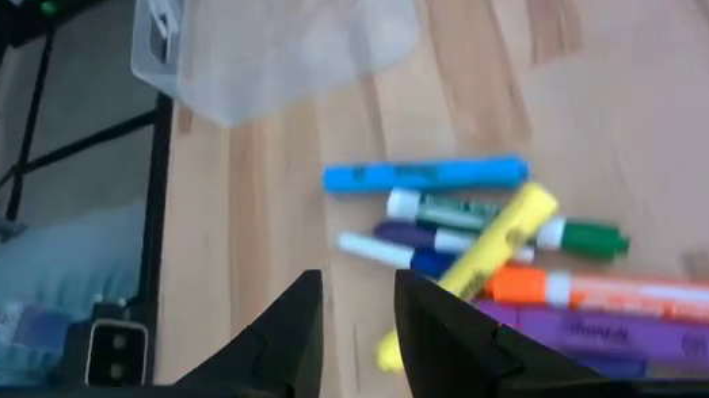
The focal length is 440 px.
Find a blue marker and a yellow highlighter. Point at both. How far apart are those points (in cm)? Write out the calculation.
Blue marker: pixel (500, 171), depth ≈ 23.8 cm
Yellow highlighter: pixel (532, 207), depth ≈ 20.5 cm
Gap across the image ≈ 2.1 cm
Depth gap = 23.8 - 20.5 = 3.3 cm
Straight-line distance = √(gap across the image² + depth gap²) = √(2.1² + 3.3²) = 3.9 cm
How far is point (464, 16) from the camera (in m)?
0.30
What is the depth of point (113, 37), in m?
2.13
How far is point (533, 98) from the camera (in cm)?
26.0
